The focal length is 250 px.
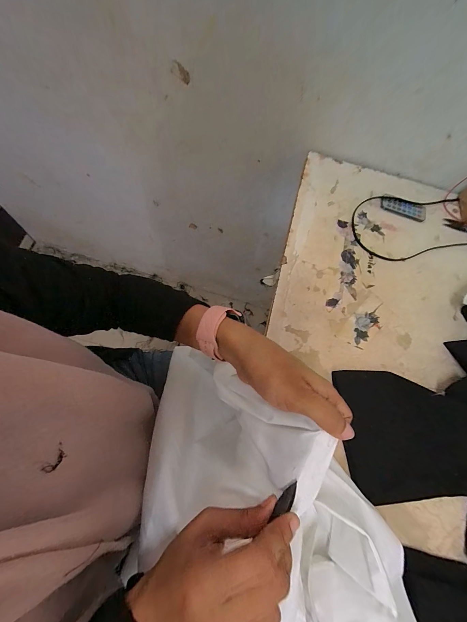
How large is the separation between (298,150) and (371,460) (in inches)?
22.00

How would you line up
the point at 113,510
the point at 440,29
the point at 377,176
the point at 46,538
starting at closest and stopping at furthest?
1. the point at 46,538
2. the point at 113,510
3. the point at 440,29
4. the point at 377,176

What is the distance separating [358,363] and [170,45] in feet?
1.743

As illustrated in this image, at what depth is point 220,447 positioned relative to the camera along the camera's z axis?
34.9 centimetres

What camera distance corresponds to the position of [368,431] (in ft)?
1.031

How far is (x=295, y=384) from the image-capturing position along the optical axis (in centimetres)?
20.5

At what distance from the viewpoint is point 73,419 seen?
19.5 centimetres

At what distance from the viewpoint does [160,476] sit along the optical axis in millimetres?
279

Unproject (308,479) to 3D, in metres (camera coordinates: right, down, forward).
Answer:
(0.061, 0.138, 0.204)

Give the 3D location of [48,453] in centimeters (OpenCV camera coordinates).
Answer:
(-12.9, 10.0, 17.4)

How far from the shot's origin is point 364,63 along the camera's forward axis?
1.195 ft

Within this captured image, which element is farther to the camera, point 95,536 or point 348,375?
point 348,375

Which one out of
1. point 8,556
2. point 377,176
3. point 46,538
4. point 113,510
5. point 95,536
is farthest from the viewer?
point 377,176

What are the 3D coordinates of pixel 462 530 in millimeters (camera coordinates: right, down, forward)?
(264, 254, 287)

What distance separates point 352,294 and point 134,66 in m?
0.520

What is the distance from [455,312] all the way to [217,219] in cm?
61.9

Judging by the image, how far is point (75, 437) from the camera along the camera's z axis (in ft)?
0.636

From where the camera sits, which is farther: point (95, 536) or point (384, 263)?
point (384, 263)

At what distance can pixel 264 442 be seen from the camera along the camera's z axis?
0.231 metres

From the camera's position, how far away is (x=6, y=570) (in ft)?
0.448

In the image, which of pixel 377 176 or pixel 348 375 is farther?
pixel 377 176

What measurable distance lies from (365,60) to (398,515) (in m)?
0.605

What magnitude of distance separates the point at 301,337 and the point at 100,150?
0.681m
